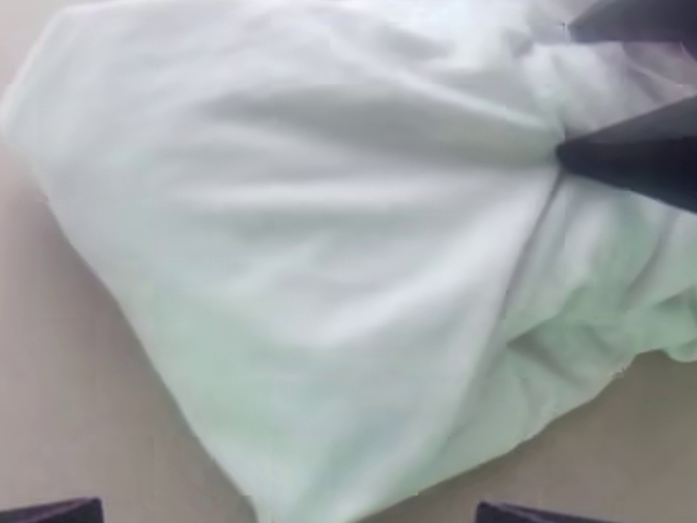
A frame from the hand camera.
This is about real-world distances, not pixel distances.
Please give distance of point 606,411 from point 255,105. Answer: ~17.4 centimetres.
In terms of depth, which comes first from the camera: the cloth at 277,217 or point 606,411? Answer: The cloth at 277,217.
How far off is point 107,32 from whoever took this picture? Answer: ~13.8 centimetres.
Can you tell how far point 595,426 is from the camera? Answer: ~22.1 centimetres.
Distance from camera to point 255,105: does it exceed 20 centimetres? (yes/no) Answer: No.
